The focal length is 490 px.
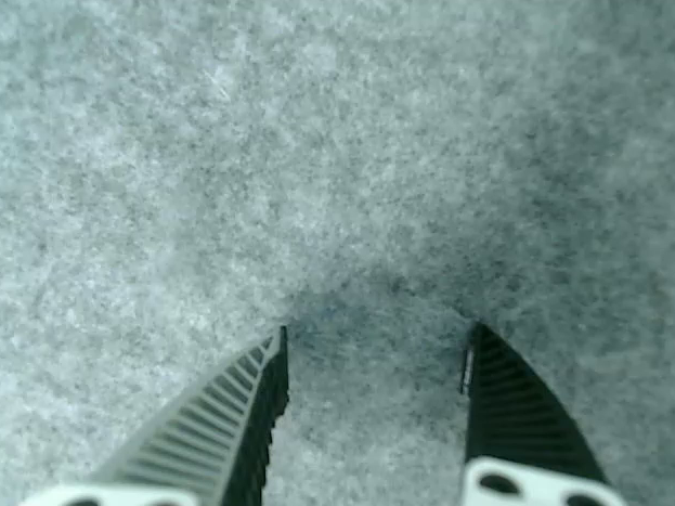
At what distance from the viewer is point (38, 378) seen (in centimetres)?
12.9

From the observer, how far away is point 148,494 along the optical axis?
6.9 centimetres

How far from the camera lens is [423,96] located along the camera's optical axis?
0.108 meters

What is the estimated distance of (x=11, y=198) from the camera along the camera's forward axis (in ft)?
0.383

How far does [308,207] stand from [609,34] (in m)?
0.073

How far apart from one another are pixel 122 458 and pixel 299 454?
0.210ft

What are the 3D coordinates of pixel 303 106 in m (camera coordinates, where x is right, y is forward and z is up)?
(-0.007, 0.109, 0.032)

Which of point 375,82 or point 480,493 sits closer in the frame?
point 480,493

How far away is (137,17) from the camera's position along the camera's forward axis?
0.105 meters

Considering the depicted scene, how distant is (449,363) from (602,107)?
0.068 metres

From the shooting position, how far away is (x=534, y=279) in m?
0.118

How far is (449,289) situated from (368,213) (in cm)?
2.7

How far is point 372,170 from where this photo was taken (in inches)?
4.41

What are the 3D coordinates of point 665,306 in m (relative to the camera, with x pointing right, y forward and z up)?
(0.077, 0.118, -0.012)

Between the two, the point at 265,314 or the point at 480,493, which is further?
the point at 265,314

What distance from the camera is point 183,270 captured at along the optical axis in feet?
0.393

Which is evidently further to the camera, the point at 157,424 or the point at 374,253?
the point at 374,253

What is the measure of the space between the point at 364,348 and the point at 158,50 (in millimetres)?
84

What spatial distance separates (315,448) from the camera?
132 mm

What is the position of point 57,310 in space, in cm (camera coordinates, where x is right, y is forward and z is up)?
(-7.1, 12.4, -1.5)

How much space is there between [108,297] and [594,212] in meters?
0.117
